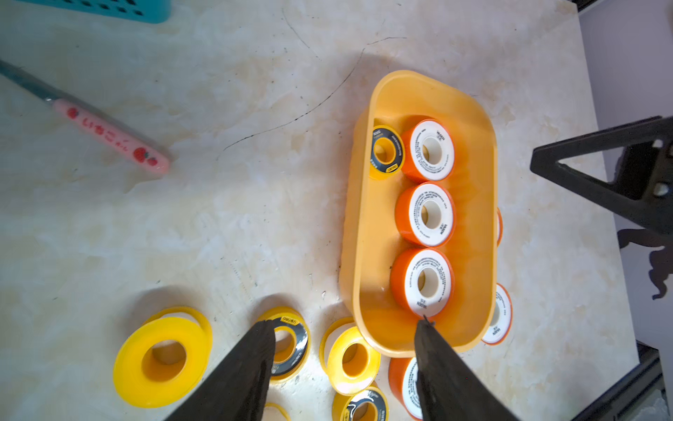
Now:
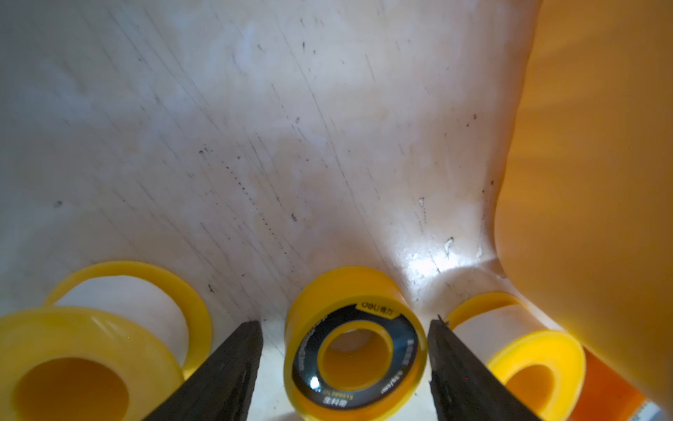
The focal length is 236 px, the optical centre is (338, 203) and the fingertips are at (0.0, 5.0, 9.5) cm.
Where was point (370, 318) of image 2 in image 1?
[286, 325]
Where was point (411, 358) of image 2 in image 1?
[305, 346]
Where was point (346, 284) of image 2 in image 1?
[277, 311]
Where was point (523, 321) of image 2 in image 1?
[351, 325]
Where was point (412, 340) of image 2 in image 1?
[304, 336]
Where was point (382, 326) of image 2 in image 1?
[292, 329]
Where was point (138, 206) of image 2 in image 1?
[191, 281]
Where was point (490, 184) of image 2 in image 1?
[339, 267]
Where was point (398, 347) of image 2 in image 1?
[298, 339]
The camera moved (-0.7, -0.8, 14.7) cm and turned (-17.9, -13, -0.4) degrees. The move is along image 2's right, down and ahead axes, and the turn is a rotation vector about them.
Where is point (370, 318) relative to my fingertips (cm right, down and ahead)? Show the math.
Match in image 1: (286, 325)
Lens distortion: small, but non-square pixels can throw off triangulation
Estimated depth ≈ 8.2 cm
Right of the camera ≈ 1.1 cm
Down from the camera ≈ 3.7 cm
Offset = (right, down, depth) − fingertips = (1.1, 3.7, 8.2) − (0.0, 5.0, 9.5) = (1.1, -1.3, -1.3) cm
Between the fingers? maybe
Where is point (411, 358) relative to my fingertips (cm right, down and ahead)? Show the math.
Match in image 1: (305, 346)
Lens distortion: small, but non-square pixels can throw off triangulation
Estimated depth ≈ 9.0 cm
Right of the camera ≈ 2.8 cm
Down from the camera ≈ 5.6 cm
Offset = (right, down, depth) − fingertips = (2.8, 5.6, 9.0) − (0.0, 5.0, 9.5) = (2.8, 0.6, -0.5) cm
Between the fingers? maybe
